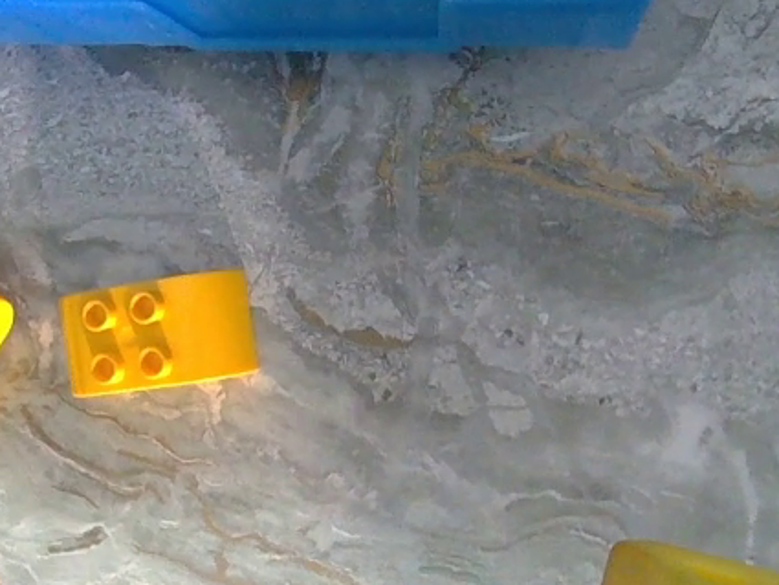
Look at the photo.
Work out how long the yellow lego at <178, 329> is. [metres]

Probably 0.059 m.

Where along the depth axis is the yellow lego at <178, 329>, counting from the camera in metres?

About 0.208 m from the camera.

